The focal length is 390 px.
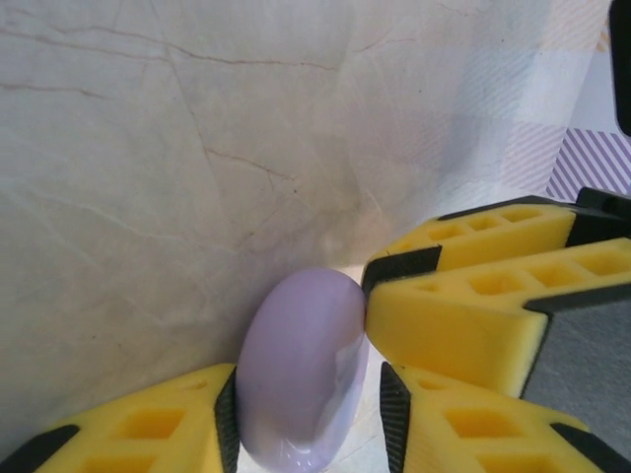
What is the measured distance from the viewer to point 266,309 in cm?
8.7

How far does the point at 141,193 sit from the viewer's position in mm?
64

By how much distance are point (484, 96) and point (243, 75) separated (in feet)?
0.485

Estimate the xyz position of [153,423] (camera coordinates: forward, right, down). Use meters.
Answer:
(0.068, -0.028, 0.033)

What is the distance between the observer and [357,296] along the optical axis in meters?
0.099

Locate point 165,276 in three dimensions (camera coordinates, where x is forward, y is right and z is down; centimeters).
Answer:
(7.2, -2.7, 0.7)

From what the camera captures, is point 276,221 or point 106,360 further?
point 276,221

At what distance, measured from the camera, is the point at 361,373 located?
4.10 inches

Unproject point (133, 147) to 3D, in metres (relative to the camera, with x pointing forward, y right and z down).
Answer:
(0.060, -0.028, -0.014)

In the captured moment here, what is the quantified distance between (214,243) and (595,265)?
0.284 ft

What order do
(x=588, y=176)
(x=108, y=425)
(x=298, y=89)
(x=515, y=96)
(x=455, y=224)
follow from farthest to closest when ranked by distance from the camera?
(x=588, y=176) → (x=515, y=96) → (x=455, y=224) → (x=298, y=89) → (x=108, y=425)

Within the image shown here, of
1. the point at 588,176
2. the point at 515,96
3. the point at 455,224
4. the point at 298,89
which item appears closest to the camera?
the point at 298,89

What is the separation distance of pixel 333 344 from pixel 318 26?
0.228 ft

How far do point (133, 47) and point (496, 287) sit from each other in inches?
3.48

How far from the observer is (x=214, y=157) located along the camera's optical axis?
0.073 m

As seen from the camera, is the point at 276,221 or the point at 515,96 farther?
the point at 515,96

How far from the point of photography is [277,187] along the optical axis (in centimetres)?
8.9

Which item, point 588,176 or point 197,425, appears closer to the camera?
point 197,425

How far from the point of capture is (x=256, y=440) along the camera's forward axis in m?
0.083

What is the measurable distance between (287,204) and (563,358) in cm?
6.6

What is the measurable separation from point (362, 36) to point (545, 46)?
211 mm

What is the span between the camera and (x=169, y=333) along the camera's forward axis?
77 millimetres

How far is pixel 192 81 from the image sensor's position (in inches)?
2.54
